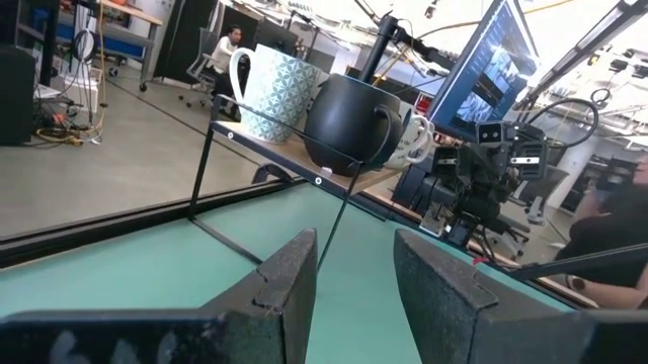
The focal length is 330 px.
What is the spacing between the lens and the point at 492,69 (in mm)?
912

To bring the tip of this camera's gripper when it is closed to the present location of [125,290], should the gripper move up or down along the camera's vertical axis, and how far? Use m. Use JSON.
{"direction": "down", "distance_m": 0.080}

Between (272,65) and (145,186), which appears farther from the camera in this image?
(145,186)

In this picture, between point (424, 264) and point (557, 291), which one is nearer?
point (424, 264)

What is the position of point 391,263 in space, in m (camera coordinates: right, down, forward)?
(0.111, 0.134, 0.563)

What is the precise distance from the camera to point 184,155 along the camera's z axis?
9.803 feet

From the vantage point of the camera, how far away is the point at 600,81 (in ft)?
8.180

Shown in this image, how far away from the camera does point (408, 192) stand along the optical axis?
32.81 inches

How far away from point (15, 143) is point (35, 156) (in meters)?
0.201

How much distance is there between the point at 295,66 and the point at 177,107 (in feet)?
14.950

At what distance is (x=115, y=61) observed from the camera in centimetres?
391.8

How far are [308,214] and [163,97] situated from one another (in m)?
4.659

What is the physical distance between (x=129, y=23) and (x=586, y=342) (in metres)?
4.426

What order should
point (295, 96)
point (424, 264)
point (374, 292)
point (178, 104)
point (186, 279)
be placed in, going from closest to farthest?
point (424, 264) < point (186, 279) < point (295, 96) < point (374, 292) < point (178, 104)

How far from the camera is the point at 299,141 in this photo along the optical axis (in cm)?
45.0

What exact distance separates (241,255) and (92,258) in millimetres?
161

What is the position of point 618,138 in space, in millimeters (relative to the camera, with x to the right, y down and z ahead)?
(2322, -380, 2585)

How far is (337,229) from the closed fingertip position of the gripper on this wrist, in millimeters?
515

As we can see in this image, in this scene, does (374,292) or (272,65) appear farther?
(374,292)

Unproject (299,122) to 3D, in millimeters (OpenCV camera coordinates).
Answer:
(-35, -79, 411)

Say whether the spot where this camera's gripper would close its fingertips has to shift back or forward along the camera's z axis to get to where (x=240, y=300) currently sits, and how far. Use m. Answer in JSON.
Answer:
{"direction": "back", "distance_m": 0.048}

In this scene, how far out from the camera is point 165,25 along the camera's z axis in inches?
143.75

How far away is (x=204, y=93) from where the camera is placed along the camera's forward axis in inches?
190.93

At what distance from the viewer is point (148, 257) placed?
1.182 feet

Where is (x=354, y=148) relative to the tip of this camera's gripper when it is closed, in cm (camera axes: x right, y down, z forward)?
(2.0, -6.0, 25.0)

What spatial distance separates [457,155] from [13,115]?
2.697 metres

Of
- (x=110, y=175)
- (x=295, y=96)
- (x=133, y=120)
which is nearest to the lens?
(x=295, y=96)
